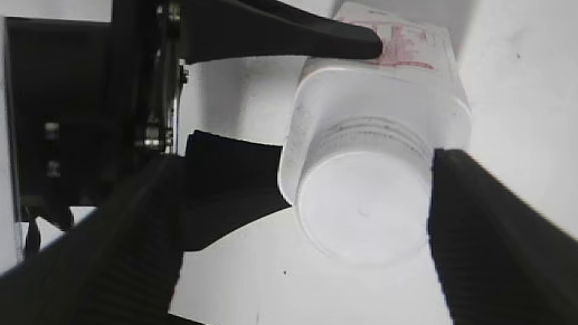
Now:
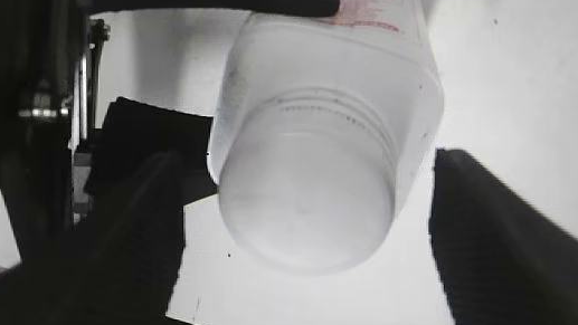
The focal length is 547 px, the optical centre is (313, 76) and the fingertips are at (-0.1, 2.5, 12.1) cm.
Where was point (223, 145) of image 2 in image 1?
[293, 167]
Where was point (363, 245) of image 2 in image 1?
[410, 242]
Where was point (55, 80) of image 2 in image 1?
[162, 116]
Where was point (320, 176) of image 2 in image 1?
[375, 188]
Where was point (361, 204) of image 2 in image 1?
[408, 209]
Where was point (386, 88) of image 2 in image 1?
[425, 116]
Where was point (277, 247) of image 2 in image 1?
[341, 245]
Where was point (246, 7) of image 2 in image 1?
[306, 53]
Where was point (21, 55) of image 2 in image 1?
[134, 96]
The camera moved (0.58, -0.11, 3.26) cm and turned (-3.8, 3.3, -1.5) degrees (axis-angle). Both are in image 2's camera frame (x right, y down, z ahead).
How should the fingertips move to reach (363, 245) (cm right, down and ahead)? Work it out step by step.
Match in image 1: (410, 242)
Lens distortion: small
With the camera's turn undone = (410, 242) rotated by (3.8, -3.3, 1.5) degrees = (373, 204)
Parallax in y = 204 - 245 = -41 px
Pixels from centre = 204 - 76 = 128 px
Depth = (focal length * move down - pixels from centre * move ahead) / parallax = (547 * (-0.11) - 128 * 3.26) / (-41) = (-60.17 - 417.28) / (-41) = -477.45 / (-41) = 11.6 cm
Right of the camera = (x - centre x) * depth / focal length = (363 - 313) * 11.6 / 547 = 1.1 cm
Down from the camera = (y - centre y) * depth / focal length = (245 - 76) * 11.6 / 547 = 3.6 cm
From the fingertips = (right, down, depth) - fingertips = (1.1, 3.6, 11.6) - (-0.1, 2.5, 12.1) = (1.2, 1.1, -0.5) cm
Between the fingers? yes
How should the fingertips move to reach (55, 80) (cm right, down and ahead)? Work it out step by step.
Match in image 1: (162, 116)
Lens distortion: small
With the camera's turn undone = (162, 116) rotated by (3.8, -3.3, 1.5) degrees = (127, 76)
Parallax in x = 127 - 55 = 72 px
Pixels from centre = 127 - 313 = -186 px
Depth = (focal length * move right - pixels from centre * move ahead) / parallax = (547 * 0.58 - (-186) * 3.26) / 72 = (317.26 - (-606.36)) / 72 = 923.62 / 72 = 12.8 cm
Right of the camera = (x - centre x) * depth / focal length = (55 - 313) * 12.8 / 547 = -6.0 cm
Down from the camera = (y - centre y) * depth / focal length = (80 - 76) * 12.8 / 547 = 0.1 cm
From the fingertips = (right, down, depth) - fingertips = (-6.0, 0.1, 12.8) - (-0.1, 2.5, 12.1) = (-5.9, -2.4, 0.7) cm
Between the fingers? no
